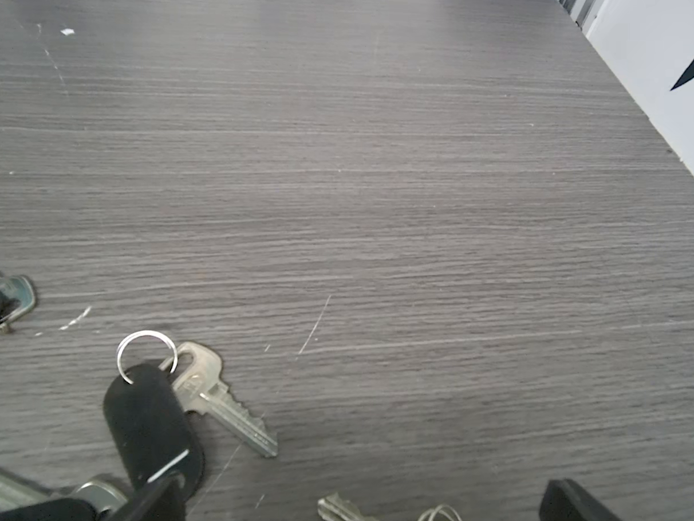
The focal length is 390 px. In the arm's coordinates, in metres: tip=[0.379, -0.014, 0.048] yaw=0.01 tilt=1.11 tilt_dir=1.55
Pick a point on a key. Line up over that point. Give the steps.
Key: at (200, 388)
Spot straight below the gripper: (366, 519)
Offset right in the picture ≈ -0.064 m
Offset up in the picture ≈ 0.038 m
Picture right, in the arm's axes = (cos(yaw), sin(yaw)) = (cos(0.01), sin(0.01)) = (1.000, 0.010)
Picture up, in the arm's axes = (-sin(yaw), cos(yaw)) = (-0.010, 1.000)
Move = offset right × picture right + offset up × picture up = -0.064 × (1.000, 0.010) + 0.038 × (-0.010, 1.000) = (-0.064, 0.037) m
Target = tip + move = (0.379, -0.014) + (-0.064, 0.037) = (0.315, 0.023) m
Length of the move = √((-0.064)² + 0.037²) = 0.074 m
Lined up to begin with (within 0.02 m)? 0.074 ≥ 0.02, so no
